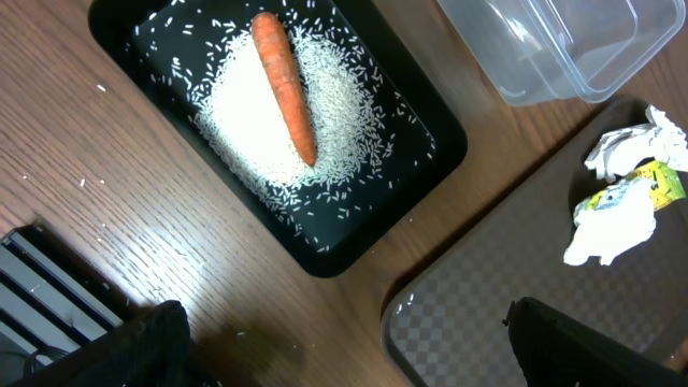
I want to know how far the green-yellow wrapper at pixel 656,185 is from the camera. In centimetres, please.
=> Approximately 39.1cm.
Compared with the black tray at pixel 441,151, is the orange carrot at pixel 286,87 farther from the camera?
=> No.
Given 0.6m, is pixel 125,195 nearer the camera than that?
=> Yes.
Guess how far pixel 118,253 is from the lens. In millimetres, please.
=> Approximately 287mm.
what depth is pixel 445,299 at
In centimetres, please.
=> Approximately 35.8cm.
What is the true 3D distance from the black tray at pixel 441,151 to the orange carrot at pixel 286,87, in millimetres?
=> Approximately 160mm.
